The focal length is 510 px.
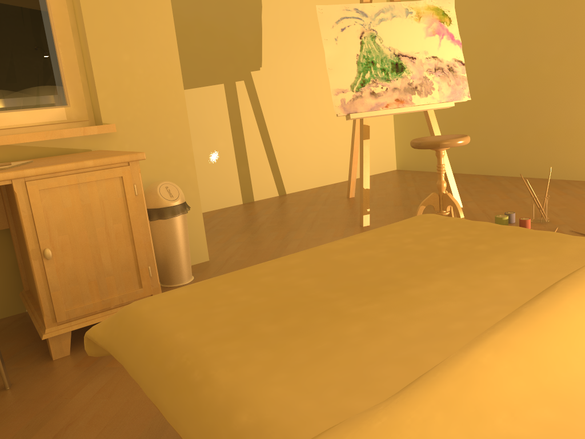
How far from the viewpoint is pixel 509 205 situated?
3.52 metres

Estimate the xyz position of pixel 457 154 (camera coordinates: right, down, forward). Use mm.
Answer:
(1632, -645, 4998)

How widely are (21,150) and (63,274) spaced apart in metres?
0.82

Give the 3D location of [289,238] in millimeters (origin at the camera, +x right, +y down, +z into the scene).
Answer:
(-20, 124, 3277)

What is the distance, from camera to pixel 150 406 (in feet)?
5.02

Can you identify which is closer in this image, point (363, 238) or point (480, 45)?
point (363, 238)

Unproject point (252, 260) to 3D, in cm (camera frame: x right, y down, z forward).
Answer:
(-23, 23, 289)

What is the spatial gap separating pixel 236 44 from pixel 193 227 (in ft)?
7.20

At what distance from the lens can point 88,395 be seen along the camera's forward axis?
163cm

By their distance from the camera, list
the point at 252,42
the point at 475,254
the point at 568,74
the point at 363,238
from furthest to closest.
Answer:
the point at 252,42, the point at 568,74, the point at 363,238, the point at 475,254

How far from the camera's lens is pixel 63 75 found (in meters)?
2.54

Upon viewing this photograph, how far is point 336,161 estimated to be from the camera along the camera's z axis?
5223 mm

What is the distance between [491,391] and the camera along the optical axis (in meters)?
0.64

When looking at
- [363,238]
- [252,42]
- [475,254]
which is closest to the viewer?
[475,254]

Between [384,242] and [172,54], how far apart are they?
181cm

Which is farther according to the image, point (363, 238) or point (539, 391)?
point (363, 238)

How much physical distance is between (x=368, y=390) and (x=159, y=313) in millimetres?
552

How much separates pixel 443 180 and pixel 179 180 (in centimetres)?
158

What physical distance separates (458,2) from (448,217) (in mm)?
3727

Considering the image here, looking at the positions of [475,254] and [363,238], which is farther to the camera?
[363,238]

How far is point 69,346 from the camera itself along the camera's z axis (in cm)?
193

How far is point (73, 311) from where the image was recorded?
1918 millimetres

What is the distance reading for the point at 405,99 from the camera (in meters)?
3.42
